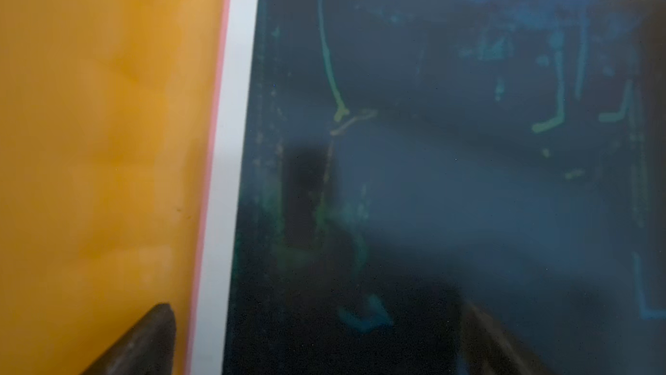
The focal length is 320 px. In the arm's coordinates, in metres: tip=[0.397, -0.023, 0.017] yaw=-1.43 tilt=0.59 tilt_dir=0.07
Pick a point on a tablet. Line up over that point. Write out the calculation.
Tablet: at (495, 120)
Going straight down, the gripper lands at: (319, 320)
Gap right in the picture ≈ 0.055 m
Gap up in the picture ≈ 0.056 m
Picture right, in the arm's axes = (cos(yaw), sin(yaw)) = (cos(-1.43), sin(-1.43)) = (0.140, -0.990)
Picture up, in the arm's axes = (-sin(yaw), cos(yaw)) = (0.990, 0.140)
Move = gap right × picture right + gap up × picture up = 0.055 × (0.140, -0.990) + 0.056 × (0.990, 0.140) = (0.063, -0.047) m
Goal = tip + move = (0.397, -0.023) + (0.063, -0.047) = (0.460, -0.070) m
Length of the move = √(0.063² + (-0.047)²) = 0.079 m
Lined up to begin with (within 0.02 m)? 0.079 ≥ 0.02, so no
